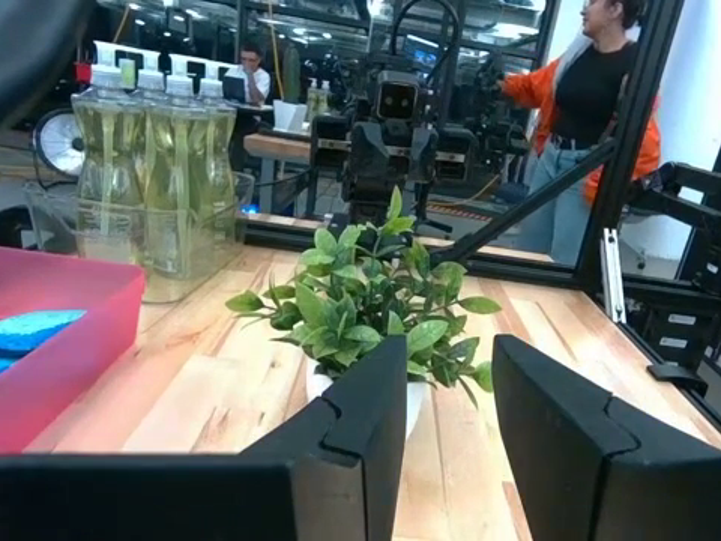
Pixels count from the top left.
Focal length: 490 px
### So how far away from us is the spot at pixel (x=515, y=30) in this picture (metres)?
3.694

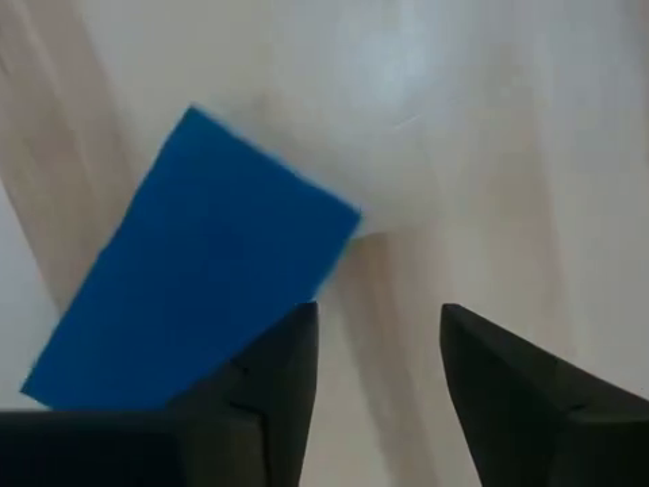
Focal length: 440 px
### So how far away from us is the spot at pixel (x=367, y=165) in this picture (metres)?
0.148

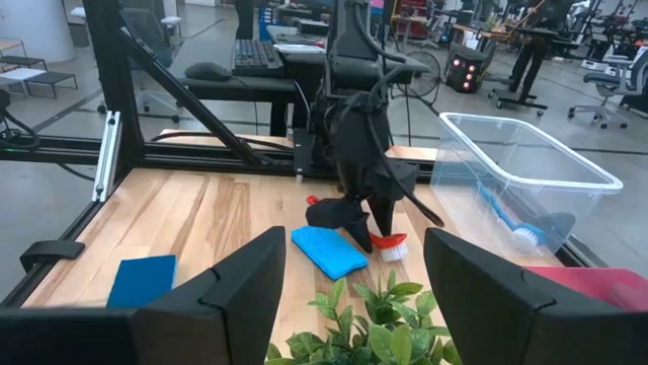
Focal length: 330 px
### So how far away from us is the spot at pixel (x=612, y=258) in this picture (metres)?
1.997

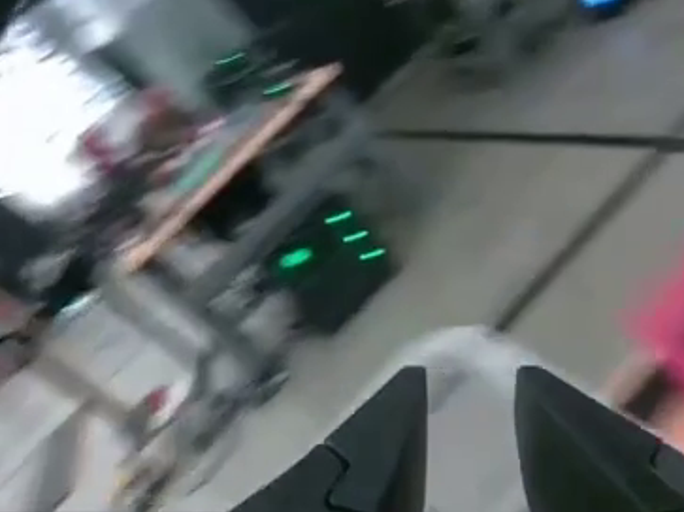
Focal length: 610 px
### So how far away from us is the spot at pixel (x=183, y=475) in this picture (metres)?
2.921

